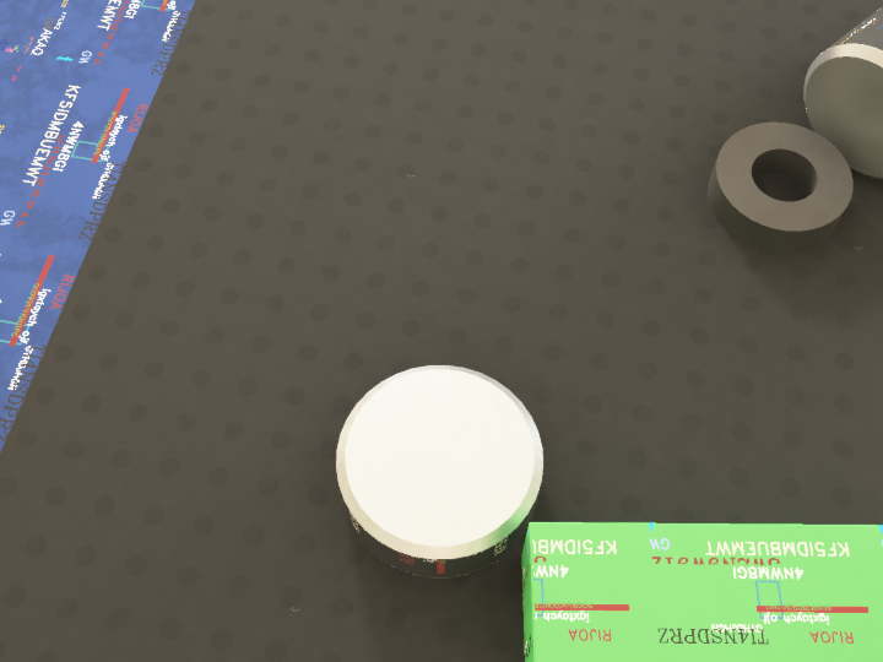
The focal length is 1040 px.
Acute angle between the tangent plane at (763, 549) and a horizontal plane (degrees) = 0
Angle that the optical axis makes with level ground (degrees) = 61
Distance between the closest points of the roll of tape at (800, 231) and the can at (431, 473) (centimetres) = 15.2
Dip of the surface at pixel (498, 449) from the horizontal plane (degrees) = 0
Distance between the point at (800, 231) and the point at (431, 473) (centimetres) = 21.7
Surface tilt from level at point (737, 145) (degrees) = 0
